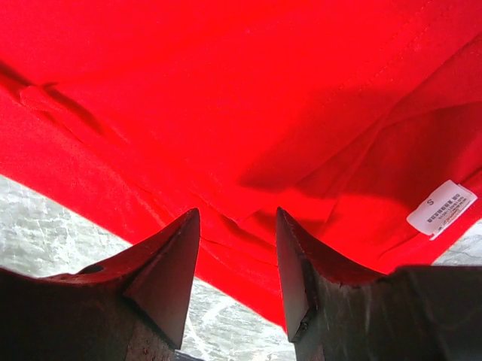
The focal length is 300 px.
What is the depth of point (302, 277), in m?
0.075
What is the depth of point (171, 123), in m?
0.159
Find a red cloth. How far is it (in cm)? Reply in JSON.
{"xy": [332, 112], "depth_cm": 12.9}
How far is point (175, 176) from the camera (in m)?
0.177
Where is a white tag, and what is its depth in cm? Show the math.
Position in the image: (450, 199)
Opposite edges: (419, 230), (463, 187)
Size in the image = √((463 - 419)² + (230 - 187)²) = 62 px
True size ≈ 2.6 cm
Distance = focal length · true size / size in the image = 300 · 2.6 / 62 = 12.6 cm
